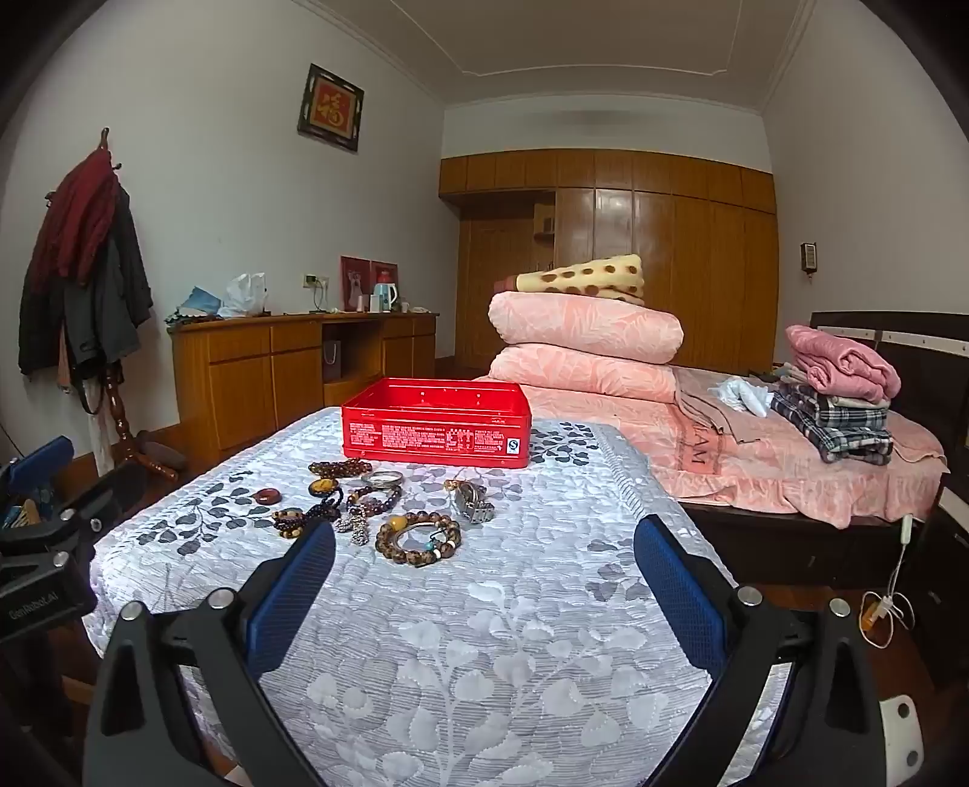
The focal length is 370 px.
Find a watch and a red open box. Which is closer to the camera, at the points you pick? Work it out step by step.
Watch: pixel (473, 503), depth ≈ 37.0 cm
Red open box: pixel (436, 427), depth ≈ 45.2 cm
Compare the depths: 37.0 < 45.2
Closer to the camera: watch
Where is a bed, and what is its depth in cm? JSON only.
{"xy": [788, 448], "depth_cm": 77.6}
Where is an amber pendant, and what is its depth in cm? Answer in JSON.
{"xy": [323, 486], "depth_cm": 36.8}
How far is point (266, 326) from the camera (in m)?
1.59
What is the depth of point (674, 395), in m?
1.08
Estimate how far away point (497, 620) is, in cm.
21.5
